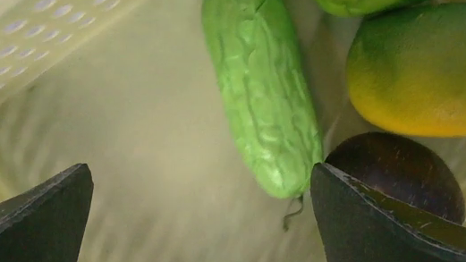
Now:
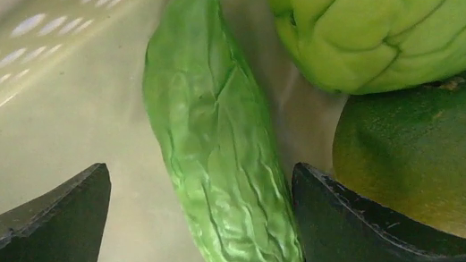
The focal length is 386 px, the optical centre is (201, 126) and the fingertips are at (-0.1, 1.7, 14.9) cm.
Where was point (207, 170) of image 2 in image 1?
[247, 66]
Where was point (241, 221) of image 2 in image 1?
[273, 110]
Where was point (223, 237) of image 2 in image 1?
[258, 125]
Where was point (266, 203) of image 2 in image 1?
[292, 98]
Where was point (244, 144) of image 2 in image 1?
[276, 49]
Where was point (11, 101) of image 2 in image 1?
[96, 36]
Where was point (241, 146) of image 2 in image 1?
[274, 50]
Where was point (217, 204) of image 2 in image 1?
[255, 95]
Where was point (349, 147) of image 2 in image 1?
[357, 55]
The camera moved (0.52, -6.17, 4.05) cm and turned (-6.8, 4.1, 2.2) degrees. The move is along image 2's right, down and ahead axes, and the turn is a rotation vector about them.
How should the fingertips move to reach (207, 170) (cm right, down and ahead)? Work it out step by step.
In image 1: (247, 66)
Lens distortion: small
With the camera's turn undone = (247, 66) rotated by (6.8, -4.1, -2.2) degrees = (217, 17)
Parallax in y = 17 - 170 = -153 px
Pixels from centre = 17 - 126 = -109 px
Depth = (focal length * move down - pixels from centre * move ahead) / parallax = (386 * (-6.17) - (-109) * 4.05) / (-153) = (-2381.62 - (-441.45)) / (-153) = -1940.17 / (-153) = 12.7 cm
Right of the camera = (x - centre x) * depth / focal length = (207 - 201) * 12.7 / 386 = 0.2 cm
Down from the camera = (y - centre y) * depth / focal length = (170 - 126) * 12.7 / 386 = 1.4 cm
From the fingertips = (right, down, depth) - fingertips = (0.2, 1.4, 12.7) - (-0.1, 1.7, 14.9) = (0.3, -0.3, -2.2) cm
Between the fingers? no
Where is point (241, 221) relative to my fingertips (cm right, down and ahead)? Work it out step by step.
In image 1: (273, 110)
Lens distortion: small
With the camera's turn undone = (273, 110) rotated by (6.8, -4.1, -2.2) degrees = (244, 62)
Parallax in y = 62 - 221 = -159 px
Pixels from centre = 62 - 126 = -64 px
Depth = (focal length * move down - pixels from centre * move ahead) / parallax = (386 * (-6.17) - (-64) * 4.05) / (-159) = (-2381.62 - (-259.2)) / (-159) = -2122.42 / (-159) = 13.3 cm
Right of the camera = (x - centre x) * depth / focal length = (241 - 201) * 13.3 / 386 = 1.4 cm
Down from the camera = (y - centre y) * depth / focal length = (221 - 126) * 13.3 / 386 = 3.3 cm
From the fingertips = (right, down, depth) - fingertips = (1.4, 3.3, 13.3) - (-0.1, 1.7, 14.9) = (1.5, 1.6, -1.6) cm
Between the fingers? yes
